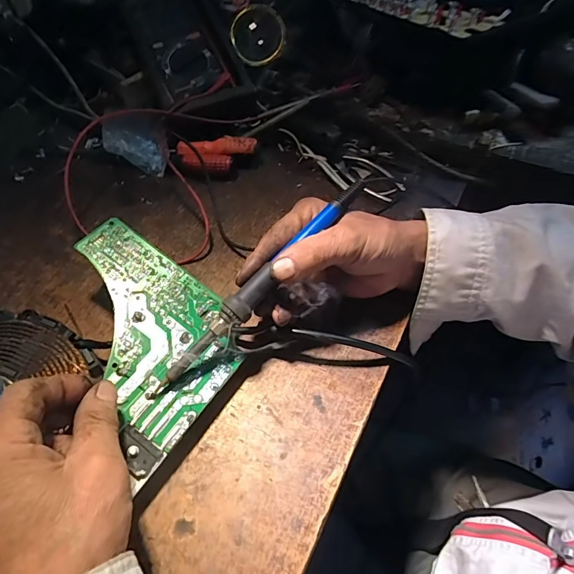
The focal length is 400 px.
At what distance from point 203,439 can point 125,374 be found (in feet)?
0.235

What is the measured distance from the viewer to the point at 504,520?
0.427 meters

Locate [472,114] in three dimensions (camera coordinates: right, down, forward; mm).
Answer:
(212, -198, 467)

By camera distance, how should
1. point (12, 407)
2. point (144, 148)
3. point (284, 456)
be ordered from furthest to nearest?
point (144, 148)
point (284, 456)
point (12, 407)

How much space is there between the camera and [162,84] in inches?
18.36

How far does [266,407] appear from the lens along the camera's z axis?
0.304 m

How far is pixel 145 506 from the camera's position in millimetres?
261

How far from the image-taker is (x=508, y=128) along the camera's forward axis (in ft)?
1.559

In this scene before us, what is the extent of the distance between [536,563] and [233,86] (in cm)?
57.7

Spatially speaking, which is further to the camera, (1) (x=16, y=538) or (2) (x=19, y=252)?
(2) (x=19, y=252)

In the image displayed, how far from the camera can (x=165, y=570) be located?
0.241 meters

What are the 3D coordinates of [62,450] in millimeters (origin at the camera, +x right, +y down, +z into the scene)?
(-128, 93, 225)

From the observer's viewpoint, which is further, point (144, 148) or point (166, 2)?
point (166, 2)

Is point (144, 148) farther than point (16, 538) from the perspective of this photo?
Yes

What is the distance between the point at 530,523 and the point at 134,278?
452 mm

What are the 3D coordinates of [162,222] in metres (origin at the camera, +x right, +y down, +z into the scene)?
(-0.129, -0.067, 0.408)

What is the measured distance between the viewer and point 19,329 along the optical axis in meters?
0.309

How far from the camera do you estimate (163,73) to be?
47.2 cm

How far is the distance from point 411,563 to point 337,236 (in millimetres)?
438

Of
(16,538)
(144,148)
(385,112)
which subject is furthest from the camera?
(385,112)

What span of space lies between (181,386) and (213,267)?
0.434 feet

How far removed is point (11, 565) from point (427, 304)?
0.313m

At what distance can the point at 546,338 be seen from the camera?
0.380 m
